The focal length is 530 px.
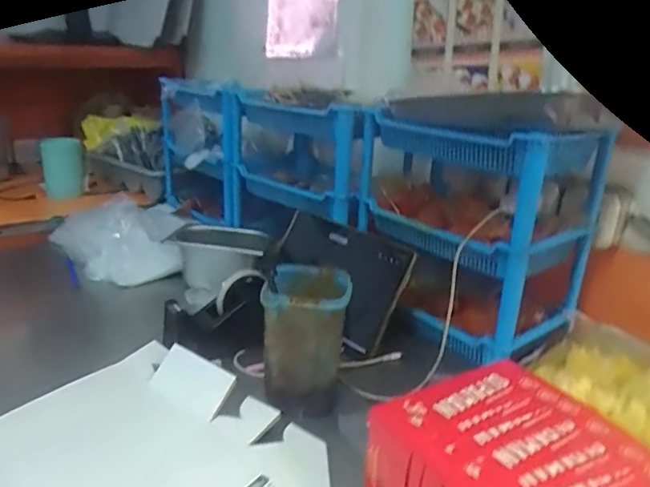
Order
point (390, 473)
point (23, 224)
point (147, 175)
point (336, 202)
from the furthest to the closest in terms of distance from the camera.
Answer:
1. point (147, 175)
2. point (23, 224)
3. point (336, 202)
4. point (390, 473)

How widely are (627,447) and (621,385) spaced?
0.275m

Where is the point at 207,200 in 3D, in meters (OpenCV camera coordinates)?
(-0.280, -0.102, 1.251)

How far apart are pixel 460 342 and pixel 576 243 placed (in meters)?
0.214

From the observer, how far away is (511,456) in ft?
1.306

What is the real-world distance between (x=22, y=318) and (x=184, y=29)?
821 mm

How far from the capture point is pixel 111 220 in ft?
3.213

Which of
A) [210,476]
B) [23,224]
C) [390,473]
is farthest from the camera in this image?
[23,224]

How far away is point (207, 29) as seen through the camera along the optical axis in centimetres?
146.0

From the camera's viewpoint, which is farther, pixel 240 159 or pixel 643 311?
pixel 240 159

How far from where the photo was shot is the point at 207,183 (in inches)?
48.66

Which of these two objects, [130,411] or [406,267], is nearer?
[130,411]

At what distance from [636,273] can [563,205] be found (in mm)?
137

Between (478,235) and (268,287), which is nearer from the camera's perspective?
(268,287)

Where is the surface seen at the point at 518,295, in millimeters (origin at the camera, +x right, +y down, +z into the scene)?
(239, 65, 653)

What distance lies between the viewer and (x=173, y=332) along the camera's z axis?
2.199 ft

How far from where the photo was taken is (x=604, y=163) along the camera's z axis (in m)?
0.682

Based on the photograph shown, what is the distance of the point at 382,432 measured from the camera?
0.450m

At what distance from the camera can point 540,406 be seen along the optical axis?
458 mm

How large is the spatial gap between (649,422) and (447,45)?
65.5cm

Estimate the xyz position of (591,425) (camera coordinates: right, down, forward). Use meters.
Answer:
(0.221, 0.152, 0.438)

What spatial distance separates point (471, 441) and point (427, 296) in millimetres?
438

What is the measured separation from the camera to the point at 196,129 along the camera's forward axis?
42.44 inches
